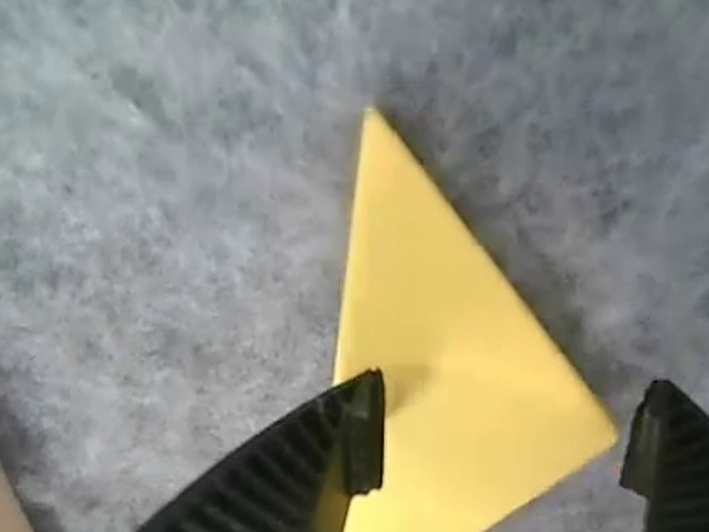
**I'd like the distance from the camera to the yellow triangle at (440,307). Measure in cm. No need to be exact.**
12 centimetres.

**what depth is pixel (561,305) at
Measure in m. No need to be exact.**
0.13 metres.

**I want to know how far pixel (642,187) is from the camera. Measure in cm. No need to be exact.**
12 centimetres.

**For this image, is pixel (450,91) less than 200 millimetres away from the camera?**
Yes.

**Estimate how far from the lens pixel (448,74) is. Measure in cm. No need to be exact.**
11 centimetres.

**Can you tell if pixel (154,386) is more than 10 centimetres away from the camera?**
Yes.

